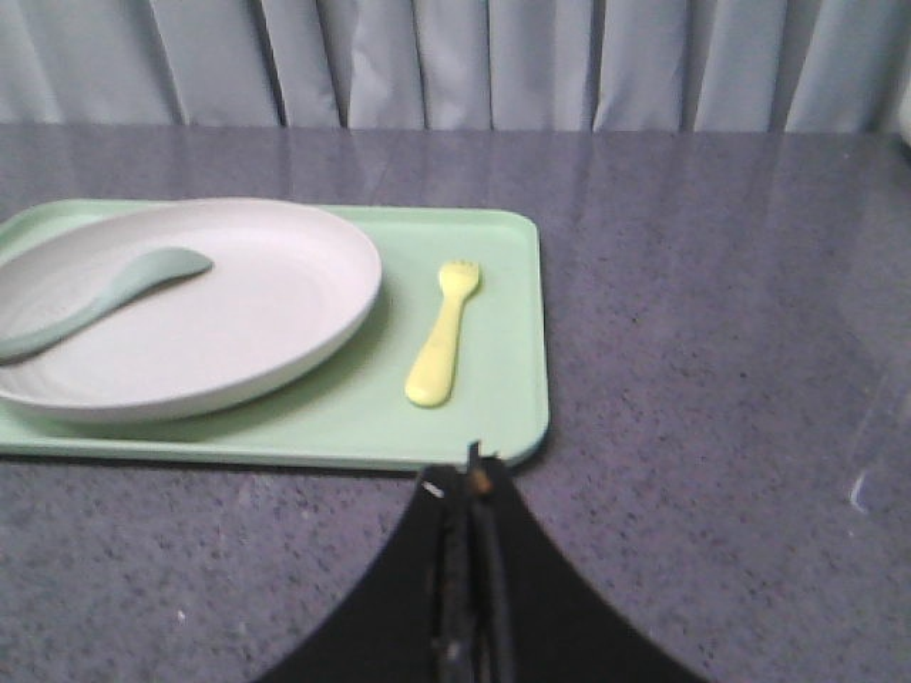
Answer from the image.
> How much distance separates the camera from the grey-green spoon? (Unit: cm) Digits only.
42.5
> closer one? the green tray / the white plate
green tray
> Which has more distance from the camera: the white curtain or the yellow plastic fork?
white curtain
